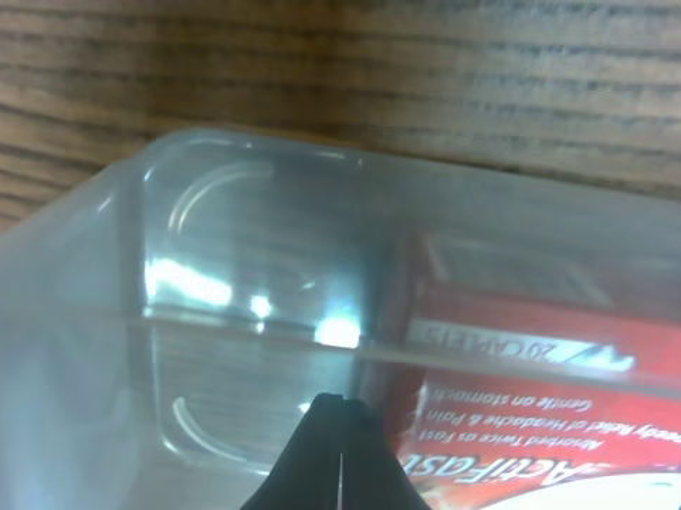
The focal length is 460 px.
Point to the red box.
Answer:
(565, 412)

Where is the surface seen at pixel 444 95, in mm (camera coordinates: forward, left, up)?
(91, -21, 31)

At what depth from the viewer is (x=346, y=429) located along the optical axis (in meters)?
0.08

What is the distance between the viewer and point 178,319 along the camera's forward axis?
0.401 ft

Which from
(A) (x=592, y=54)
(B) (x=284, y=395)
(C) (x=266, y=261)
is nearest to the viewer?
(A) (x=592, y=54)

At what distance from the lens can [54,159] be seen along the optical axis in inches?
4.02

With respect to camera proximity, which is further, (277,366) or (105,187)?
(277,366)

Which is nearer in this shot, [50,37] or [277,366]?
[50,37]

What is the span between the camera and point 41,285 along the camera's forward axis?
0.12 metres

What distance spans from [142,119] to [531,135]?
81mm

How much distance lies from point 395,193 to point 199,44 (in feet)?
0.16

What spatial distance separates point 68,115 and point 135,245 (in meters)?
0.03

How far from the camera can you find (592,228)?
10.1 cm

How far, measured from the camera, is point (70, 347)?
5.00 inches

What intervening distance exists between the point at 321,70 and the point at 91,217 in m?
0.06

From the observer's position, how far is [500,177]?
0.10 m

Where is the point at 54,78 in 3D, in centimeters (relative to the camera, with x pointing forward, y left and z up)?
(9.3, 5.8, 3.6)

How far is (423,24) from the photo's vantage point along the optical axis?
8.5 centimetres
